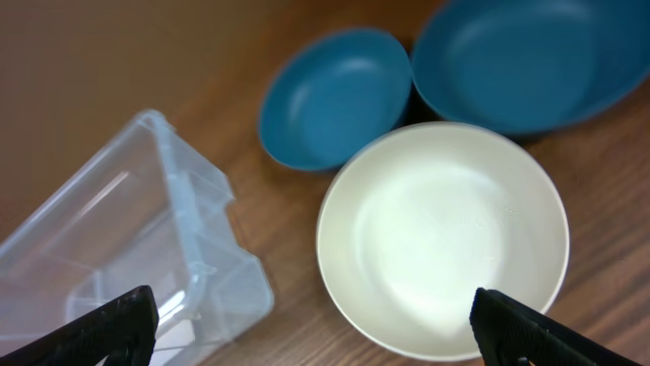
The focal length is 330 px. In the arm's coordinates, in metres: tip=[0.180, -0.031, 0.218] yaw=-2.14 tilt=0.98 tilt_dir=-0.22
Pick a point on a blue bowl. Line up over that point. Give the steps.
Blue bowl: pixel (337, 98)
Where the gripper would land: (441, 333)
Offset right in the image ≈ -0.094 m
Offset up in the image ≈ 0.288 m
Image right, in the arm's axes = (cos(yaw), sin(yaw)) = (cos(-2.14), sin(-2.14)) = (-0.539, -0.842)
Image up, in the arm's axes = (-sin(yaw), cos(yaw)) = (0.842, -0.539)
Move = offset right × image right + offset up × image up = -0.094 × (-0.539, -0.842) + 0.288 × (0.842, -0.539) = (0.293, -0.076) m
Goal = tip + move = (0.180, -0.031) + (0.293, -0.076) = (0.473, -0.107) m
Distance to move = √(0.293² + (-0.076)²) = 0.303 m
Lined up before the move (within 0.02 m)? 0.303 ≥ 0.02, so no
